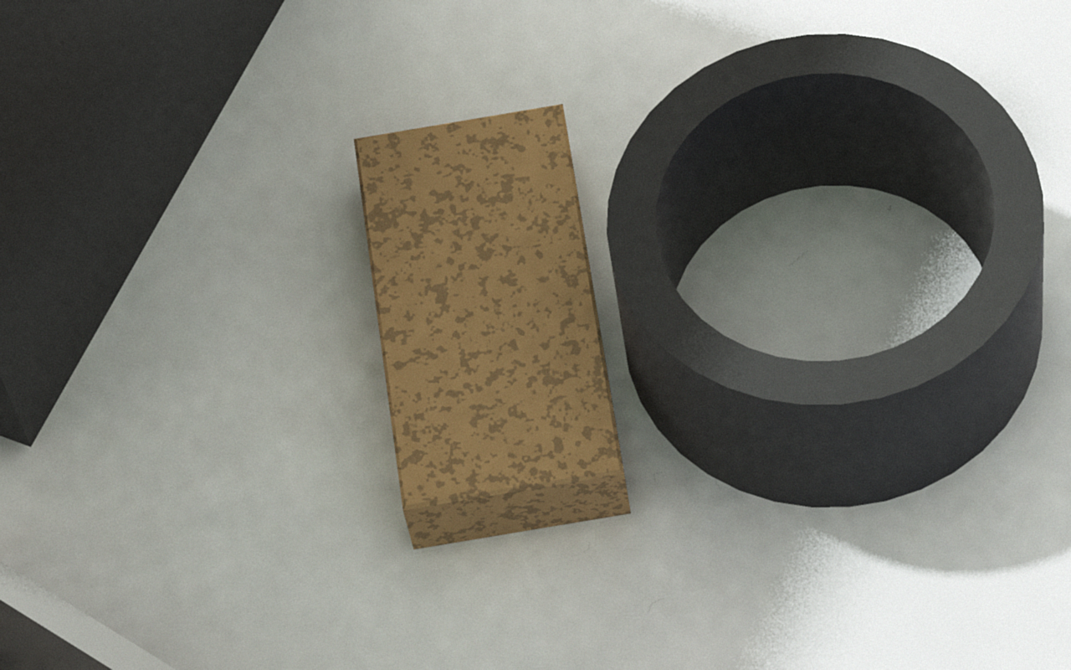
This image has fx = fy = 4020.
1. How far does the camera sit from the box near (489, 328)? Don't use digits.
nine hundred twenty-seven millimetres
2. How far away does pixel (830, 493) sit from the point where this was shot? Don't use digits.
nine hundred twelve millimetres
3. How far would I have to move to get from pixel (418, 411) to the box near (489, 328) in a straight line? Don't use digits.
twenty-six millimetres
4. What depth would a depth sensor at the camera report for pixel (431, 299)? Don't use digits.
nine hundred thirty-two millimetres
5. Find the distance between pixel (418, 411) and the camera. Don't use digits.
nine hundred seventeen millimetres
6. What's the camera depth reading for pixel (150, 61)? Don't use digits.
nine hundred forty millimetres
